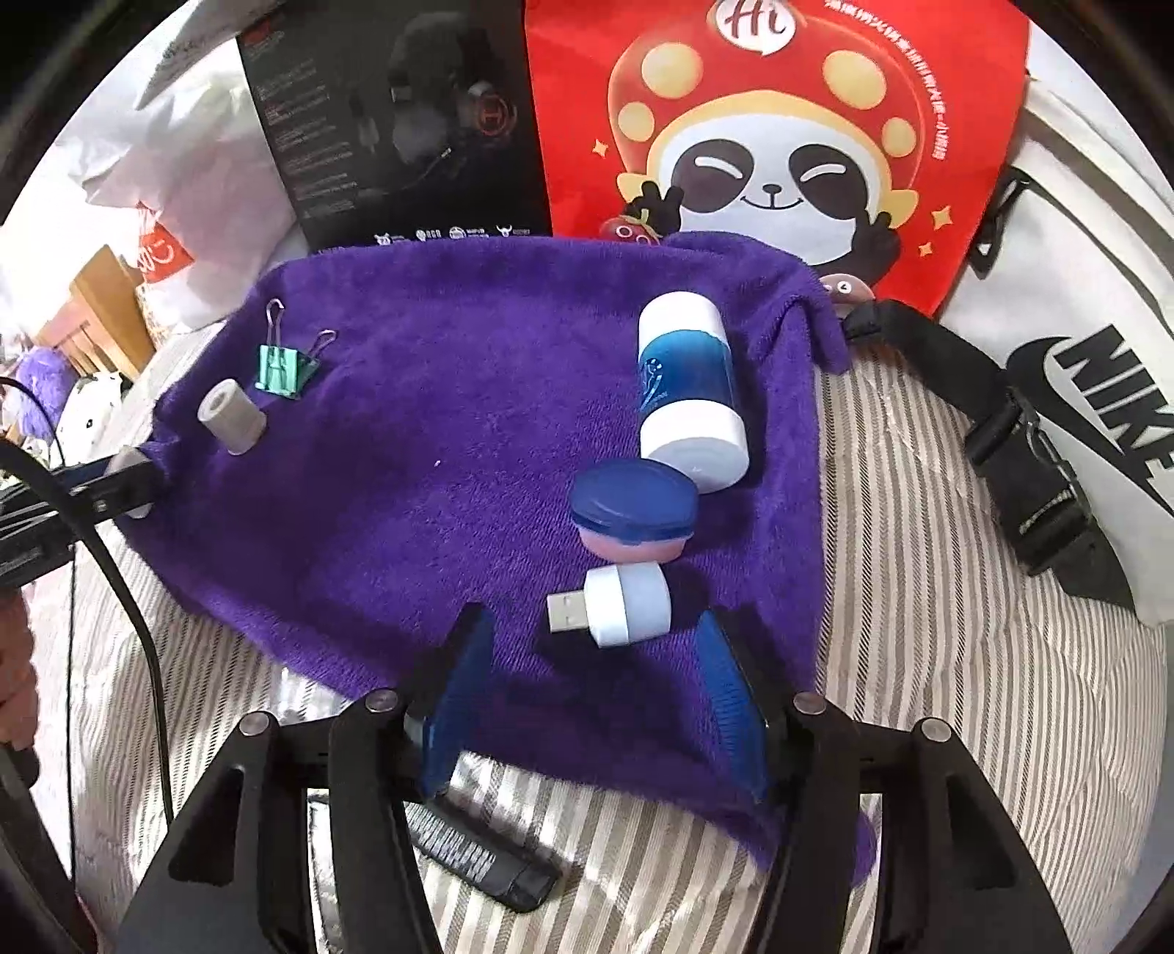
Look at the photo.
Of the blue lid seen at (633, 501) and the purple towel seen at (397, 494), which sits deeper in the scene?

the purple towel

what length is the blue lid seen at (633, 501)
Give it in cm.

around 3.5 centimetres

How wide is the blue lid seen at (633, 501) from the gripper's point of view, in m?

around 0.024 metres

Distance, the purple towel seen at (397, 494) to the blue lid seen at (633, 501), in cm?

around 10.0 centimetres

